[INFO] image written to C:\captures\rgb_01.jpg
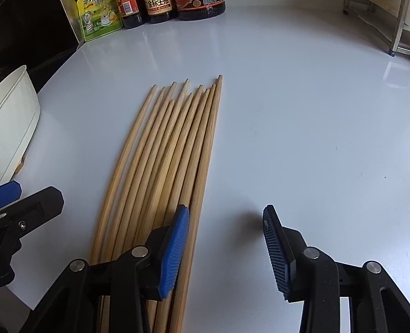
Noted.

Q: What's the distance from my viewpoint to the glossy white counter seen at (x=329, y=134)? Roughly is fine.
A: approximately 151 millimetres
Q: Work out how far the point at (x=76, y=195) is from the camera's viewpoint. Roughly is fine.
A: approximately 162 millimetres
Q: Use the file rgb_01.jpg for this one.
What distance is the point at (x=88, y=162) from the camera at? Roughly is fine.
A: approximately 180 millimetres
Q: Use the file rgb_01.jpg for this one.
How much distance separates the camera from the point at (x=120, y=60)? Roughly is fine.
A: approximately 295 millimetres
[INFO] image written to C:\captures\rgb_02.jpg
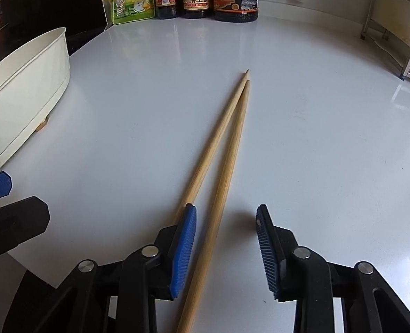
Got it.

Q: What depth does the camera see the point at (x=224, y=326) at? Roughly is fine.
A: approximately 91 millimetres
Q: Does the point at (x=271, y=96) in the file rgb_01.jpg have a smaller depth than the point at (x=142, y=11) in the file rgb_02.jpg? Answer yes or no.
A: yes
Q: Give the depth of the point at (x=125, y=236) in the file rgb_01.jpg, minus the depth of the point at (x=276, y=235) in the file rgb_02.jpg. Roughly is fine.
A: 44 millimetres
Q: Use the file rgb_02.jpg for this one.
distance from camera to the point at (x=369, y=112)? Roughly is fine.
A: approximately 184 millimetres
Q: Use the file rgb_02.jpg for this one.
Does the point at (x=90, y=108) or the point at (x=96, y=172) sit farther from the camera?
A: the point at (x=90, y=108)
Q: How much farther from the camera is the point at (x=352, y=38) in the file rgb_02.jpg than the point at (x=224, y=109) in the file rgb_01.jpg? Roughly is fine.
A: 163 millimetres
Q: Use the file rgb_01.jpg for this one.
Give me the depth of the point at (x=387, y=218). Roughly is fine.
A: approximately 104 millimetres
